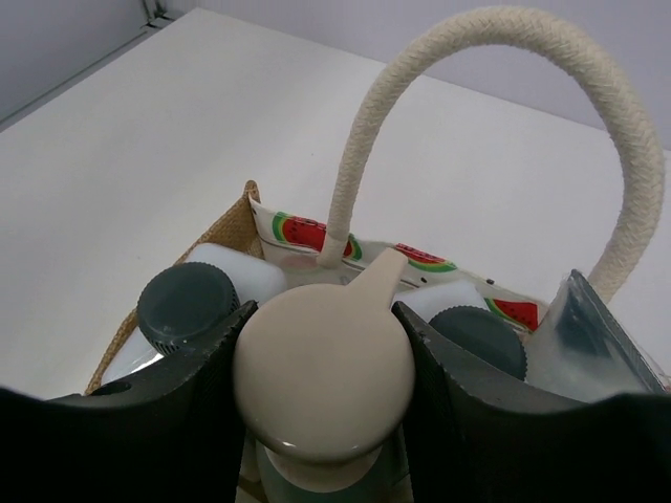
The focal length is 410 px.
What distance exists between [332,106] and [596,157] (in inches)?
11.85

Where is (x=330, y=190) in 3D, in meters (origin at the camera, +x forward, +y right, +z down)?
(0.416, -0.005, -0.066)

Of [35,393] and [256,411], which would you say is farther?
[35,393]

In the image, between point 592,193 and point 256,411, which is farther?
point 592,193

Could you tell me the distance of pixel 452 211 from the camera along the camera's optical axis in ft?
1.316

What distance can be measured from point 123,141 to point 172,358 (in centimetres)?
44.3

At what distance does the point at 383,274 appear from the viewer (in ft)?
0.432

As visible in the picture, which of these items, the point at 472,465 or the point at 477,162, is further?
the point at 477,162

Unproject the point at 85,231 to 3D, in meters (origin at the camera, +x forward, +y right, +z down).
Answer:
(0.386, -0.237, -0.023)

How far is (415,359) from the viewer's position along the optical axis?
0.111m

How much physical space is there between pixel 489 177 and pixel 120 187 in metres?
0.381

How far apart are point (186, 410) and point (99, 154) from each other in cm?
45.9

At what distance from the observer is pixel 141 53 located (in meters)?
0.562

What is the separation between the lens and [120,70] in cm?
53.8

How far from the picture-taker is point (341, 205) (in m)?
0.174

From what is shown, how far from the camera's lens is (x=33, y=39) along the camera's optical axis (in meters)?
0.548

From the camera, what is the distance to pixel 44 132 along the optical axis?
46.7 cm
